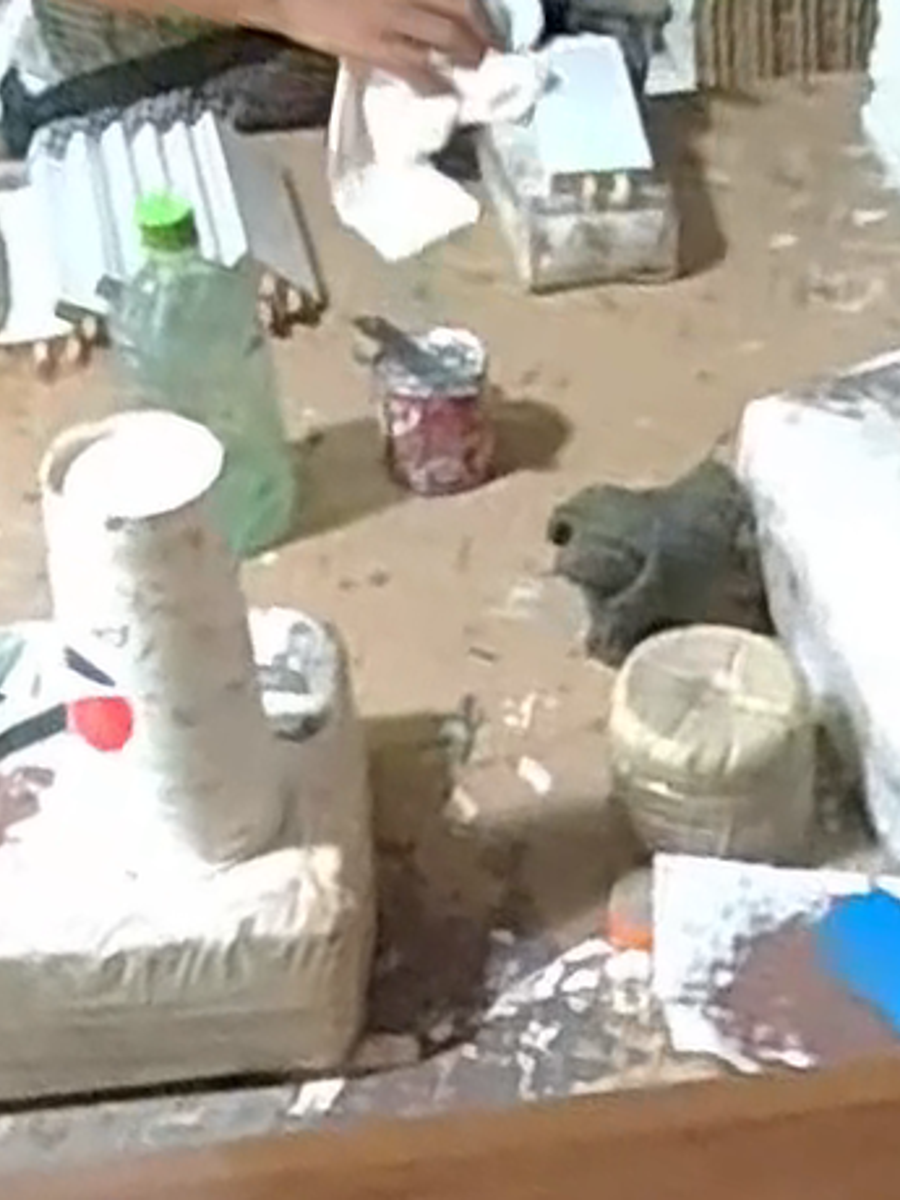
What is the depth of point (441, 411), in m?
1.05
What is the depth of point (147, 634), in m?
0.67
